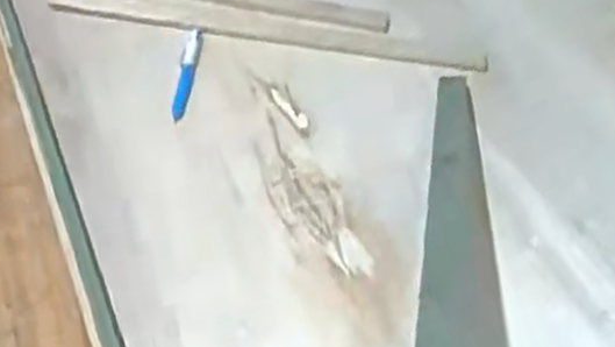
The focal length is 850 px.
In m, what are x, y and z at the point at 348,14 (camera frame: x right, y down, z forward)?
(0.049, -0.189, 1.009)

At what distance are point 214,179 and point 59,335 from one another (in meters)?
0.205

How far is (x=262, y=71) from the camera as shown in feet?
2.993

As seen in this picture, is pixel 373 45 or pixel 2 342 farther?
pixel 373 45

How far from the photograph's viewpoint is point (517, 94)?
2.981 ft

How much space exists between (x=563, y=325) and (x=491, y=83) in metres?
0.296

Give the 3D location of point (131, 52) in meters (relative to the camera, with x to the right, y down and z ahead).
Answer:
(-0.195, -0.134, 0.946)

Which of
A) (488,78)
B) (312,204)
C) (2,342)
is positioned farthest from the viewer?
(488,78)

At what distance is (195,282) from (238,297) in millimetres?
47

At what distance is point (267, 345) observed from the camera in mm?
723

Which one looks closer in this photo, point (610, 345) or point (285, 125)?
point (610, 345)

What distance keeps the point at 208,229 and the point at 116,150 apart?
168 millimetres

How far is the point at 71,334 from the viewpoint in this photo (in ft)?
2.283

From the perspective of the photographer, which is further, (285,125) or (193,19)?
(193,19)

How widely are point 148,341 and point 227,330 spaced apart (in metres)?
0.078

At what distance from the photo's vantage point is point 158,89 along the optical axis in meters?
0.905

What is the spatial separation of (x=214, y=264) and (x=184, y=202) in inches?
3.00

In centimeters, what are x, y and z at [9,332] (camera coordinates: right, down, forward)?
(-24.3, 13.0, 70.4)

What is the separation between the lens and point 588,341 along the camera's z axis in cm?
72.0

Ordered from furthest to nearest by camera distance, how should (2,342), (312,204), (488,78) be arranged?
(488,78) > (312,204) > (2,342)

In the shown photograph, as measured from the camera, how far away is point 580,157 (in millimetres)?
853

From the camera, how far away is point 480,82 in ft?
2.997

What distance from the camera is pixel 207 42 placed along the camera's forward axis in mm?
936
